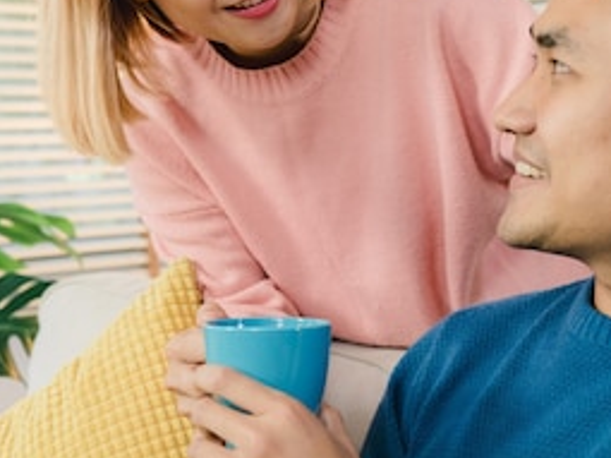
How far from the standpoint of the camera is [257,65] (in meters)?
1.63

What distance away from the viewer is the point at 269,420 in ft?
3.26

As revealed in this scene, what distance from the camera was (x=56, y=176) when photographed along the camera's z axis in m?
3.84

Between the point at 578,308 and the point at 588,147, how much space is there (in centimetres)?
17

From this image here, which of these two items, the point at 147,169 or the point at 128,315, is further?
the point at 147,169

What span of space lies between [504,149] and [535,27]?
0.38m

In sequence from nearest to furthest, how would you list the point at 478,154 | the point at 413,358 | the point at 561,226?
the point at 561,226 → the point at 413,358 → the point at 478,154

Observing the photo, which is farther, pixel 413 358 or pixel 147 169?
pixel 147 169

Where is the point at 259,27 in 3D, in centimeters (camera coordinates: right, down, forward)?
(-5, -22, 149)

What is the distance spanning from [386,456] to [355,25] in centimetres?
55

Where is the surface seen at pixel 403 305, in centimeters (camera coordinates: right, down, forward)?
(11, 9, 158)

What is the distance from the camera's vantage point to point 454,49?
1585mm

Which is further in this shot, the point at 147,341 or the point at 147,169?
the point at 147,169

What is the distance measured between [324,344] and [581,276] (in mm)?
642

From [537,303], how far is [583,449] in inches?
8.7

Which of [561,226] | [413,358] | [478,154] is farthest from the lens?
[478,154]

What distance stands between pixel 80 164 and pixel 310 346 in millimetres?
2975

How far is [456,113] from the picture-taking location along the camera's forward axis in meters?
1.57

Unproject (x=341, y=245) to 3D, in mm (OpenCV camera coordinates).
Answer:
(42, 19, 1612)

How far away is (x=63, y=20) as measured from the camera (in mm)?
1583

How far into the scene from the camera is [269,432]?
0.99 meters

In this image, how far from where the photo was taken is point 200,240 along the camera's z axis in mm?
1641

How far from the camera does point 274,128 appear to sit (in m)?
1.62
